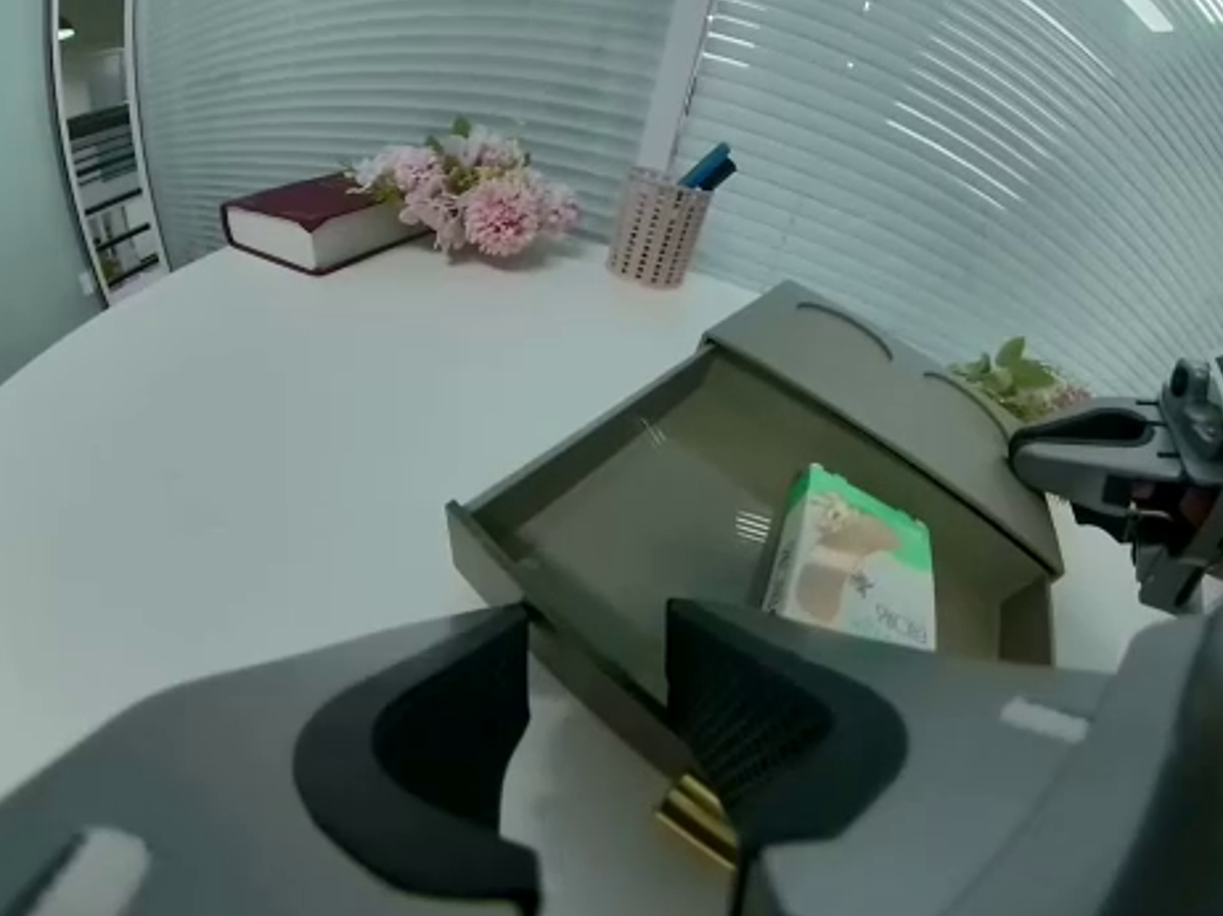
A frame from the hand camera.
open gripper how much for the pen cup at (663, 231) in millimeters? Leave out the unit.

70

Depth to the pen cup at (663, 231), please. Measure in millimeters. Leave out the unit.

333

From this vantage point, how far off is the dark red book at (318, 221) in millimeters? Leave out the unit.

254

